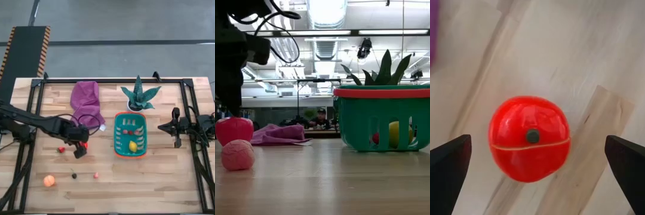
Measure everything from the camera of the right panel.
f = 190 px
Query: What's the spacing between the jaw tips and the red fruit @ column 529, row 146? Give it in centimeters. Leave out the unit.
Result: 0.9
